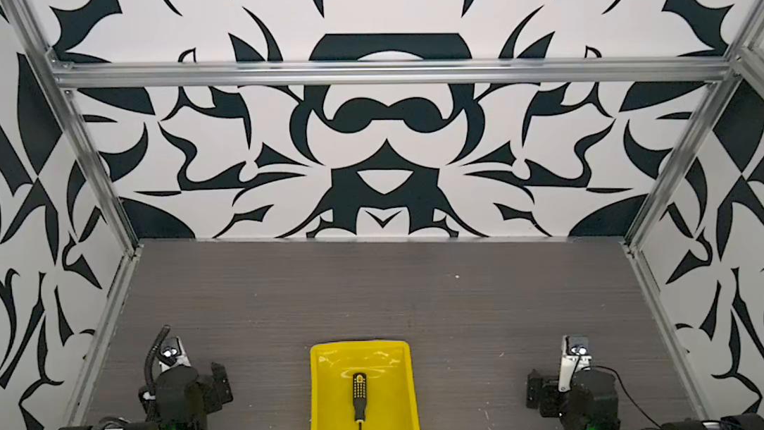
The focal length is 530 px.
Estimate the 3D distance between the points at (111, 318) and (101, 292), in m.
0.071
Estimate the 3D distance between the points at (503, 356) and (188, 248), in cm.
76.3
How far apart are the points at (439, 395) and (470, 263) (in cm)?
38.4
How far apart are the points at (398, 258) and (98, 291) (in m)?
0.674
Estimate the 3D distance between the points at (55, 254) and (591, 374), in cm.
95.7
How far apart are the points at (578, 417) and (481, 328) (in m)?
0.335
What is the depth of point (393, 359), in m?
1.006
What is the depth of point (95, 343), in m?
1.125
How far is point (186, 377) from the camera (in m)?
0.756
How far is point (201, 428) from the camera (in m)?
0.778
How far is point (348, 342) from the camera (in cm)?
97.7
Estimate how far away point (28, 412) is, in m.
0.912
